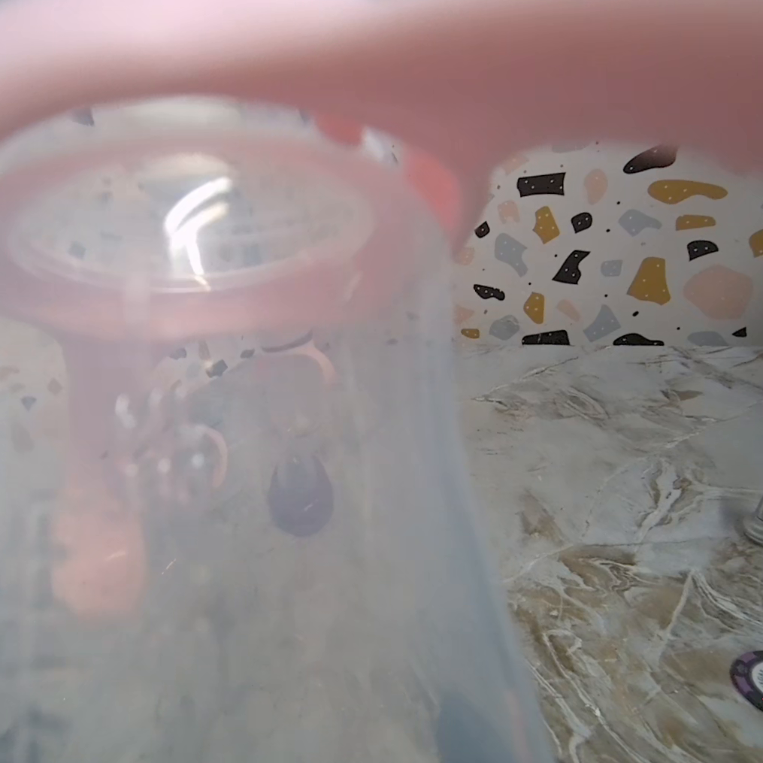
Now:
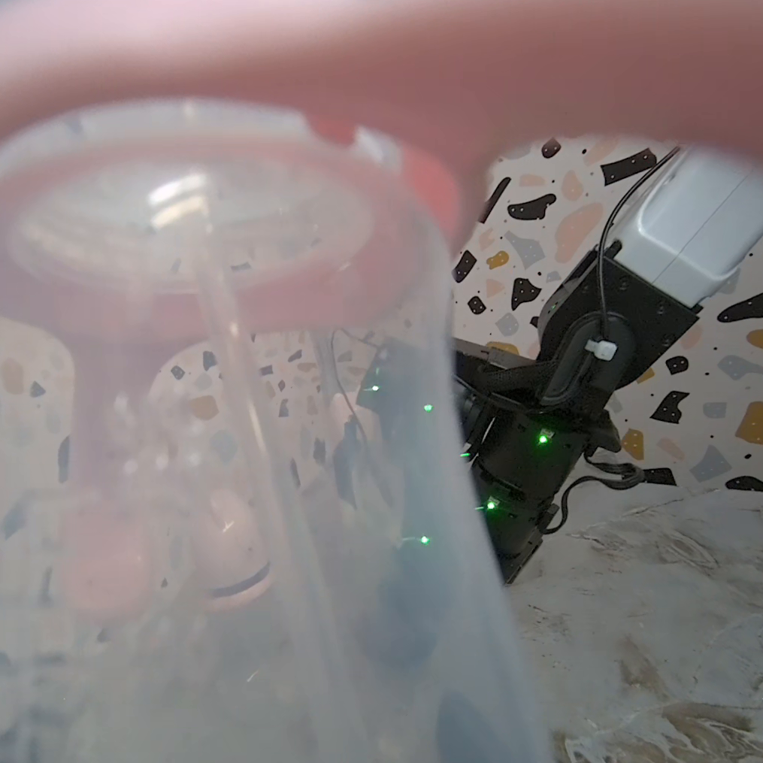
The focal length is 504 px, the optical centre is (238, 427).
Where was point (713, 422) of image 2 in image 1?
[609, 281]
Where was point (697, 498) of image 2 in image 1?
[591, 356]
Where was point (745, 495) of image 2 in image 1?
[632, 350]
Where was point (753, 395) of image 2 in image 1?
[647, 250]
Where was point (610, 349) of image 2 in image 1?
moved
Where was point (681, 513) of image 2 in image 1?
[576, 370]
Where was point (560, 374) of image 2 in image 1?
moved
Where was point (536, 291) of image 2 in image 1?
hidden
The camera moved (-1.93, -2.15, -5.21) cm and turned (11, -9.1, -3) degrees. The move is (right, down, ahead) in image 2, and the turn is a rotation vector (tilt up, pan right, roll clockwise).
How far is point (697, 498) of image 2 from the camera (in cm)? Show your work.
Same point in image 1: (591, 356)
Lens distortion: small
Corrected for the turn = (591, 356) rotated by (-11, 9.1, 3) degrees = (725, 474)
Disparity in x = 725 − 697 = 28 px
Pixels from centre = 725 − 238 = 487 px
Depth = (focal length × move right − pixels from centre × move ahead) ÷ disparity = (504 × (-1.93) − 487 × (-5.21)) ÷ 28 = (-972.72 − (-2537.27)) ÷ 28 = 1564.55 ÷ 28 = 55.9 cm
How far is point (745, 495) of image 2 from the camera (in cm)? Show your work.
Same point in image 1: (632, 350)
Lens distortion: small
Corrected for the turn = (632, 350) rotated by (-11, 9.1, 3) degrees = (778, 469)
Disparity in x = 778 − 745 = 33 px
Pixels from centre = 778 − 238 = 540 px
Depth = (focal length × move right − pixels from centre × move ahead) ÷ disparity = (504 × (-1.93) − 540 × (-5.21)) ÷ 33 = (-972.72 − (-2813.4)) ÷ 33 = 1840.68 ÷ 33 = 55.8 cm
